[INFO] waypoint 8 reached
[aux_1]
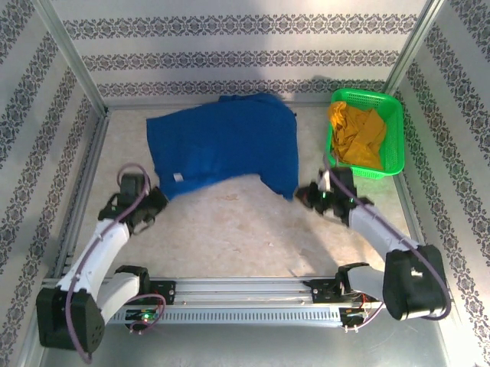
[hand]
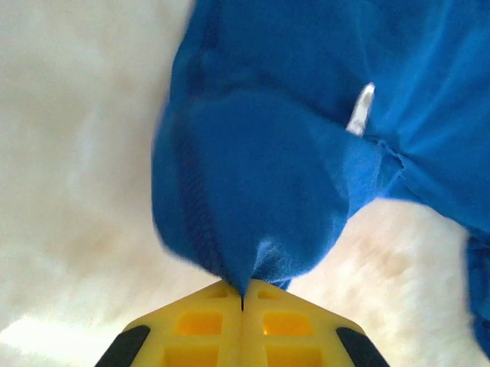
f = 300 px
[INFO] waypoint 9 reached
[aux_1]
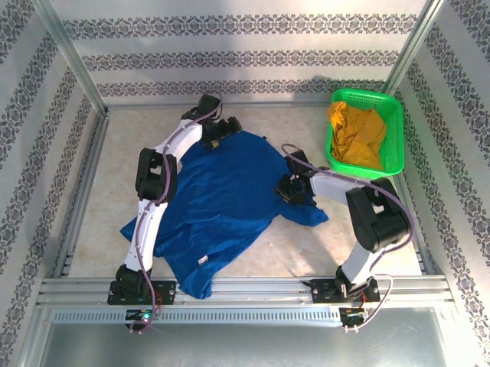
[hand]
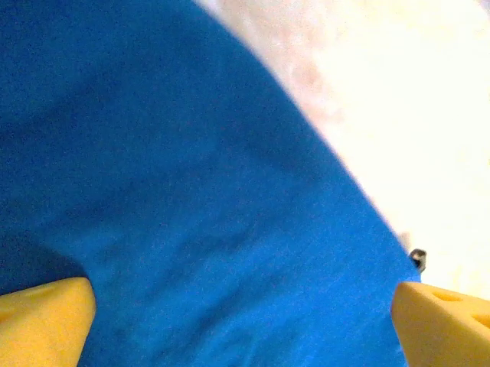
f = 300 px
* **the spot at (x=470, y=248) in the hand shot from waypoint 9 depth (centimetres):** 24.3
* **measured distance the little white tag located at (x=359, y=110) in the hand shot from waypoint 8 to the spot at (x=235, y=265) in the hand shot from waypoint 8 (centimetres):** 16.1
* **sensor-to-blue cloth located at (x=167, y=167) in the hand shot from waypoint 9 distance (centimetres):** 10.4
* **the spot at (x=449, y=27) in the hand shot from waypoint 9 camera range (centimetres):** 17.9
